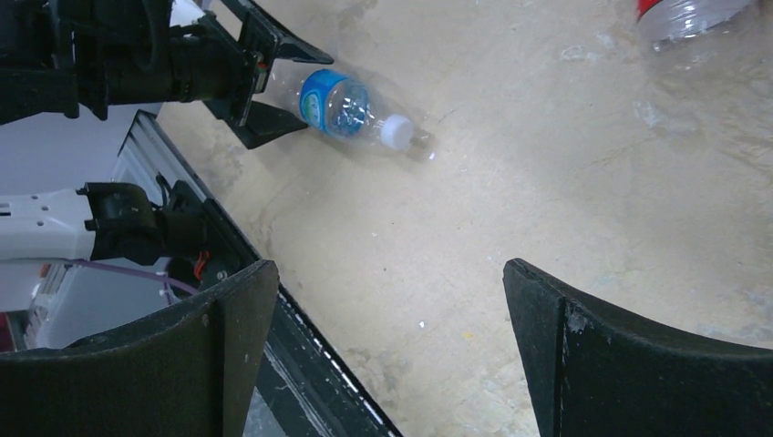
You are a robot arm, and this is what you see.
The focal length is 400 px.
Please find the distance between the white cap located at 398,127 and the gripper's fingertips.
about 26.6 cm

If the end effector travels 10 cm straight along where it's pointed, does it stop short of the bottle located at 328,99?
yes

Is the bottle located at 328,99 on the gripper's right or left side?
left

